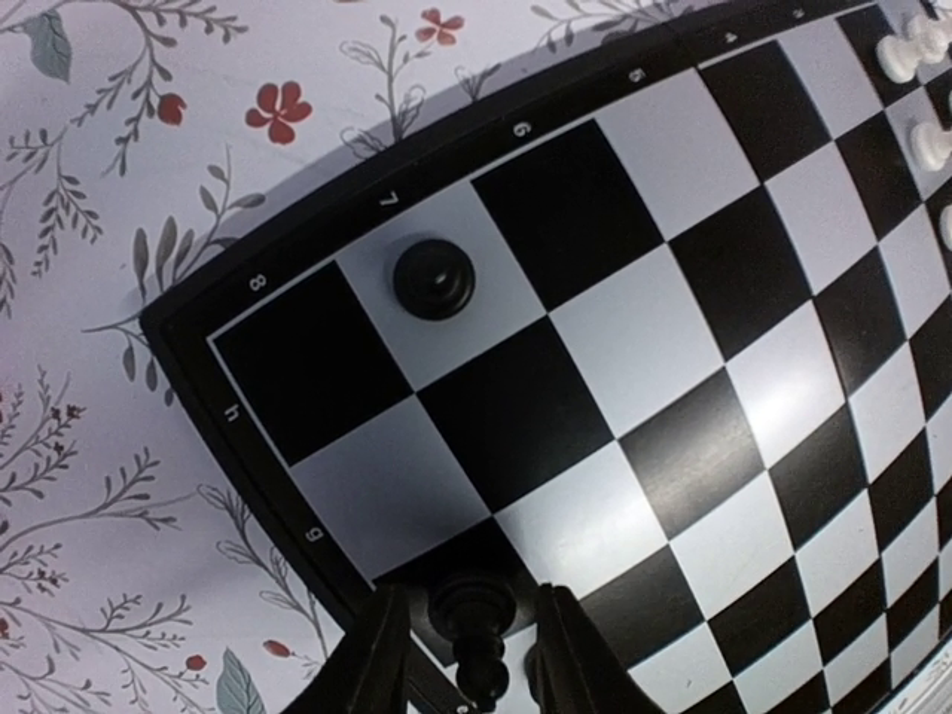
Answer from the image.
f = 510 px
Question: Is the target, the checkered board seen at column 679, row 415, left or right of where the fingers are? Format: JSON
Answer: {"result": "right"}

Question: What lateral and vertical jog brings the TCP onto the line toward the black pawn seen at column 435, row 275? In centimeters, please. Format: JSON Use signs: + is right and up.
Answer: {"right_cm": -0.7, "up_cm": 5.8}

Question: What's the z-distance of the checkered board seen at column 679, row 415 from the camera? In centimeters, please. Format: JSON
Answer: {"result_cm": 10.7}

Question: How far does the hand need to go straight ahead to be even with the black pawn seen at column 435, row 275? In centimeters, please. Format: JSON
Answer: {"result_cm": 3.2}

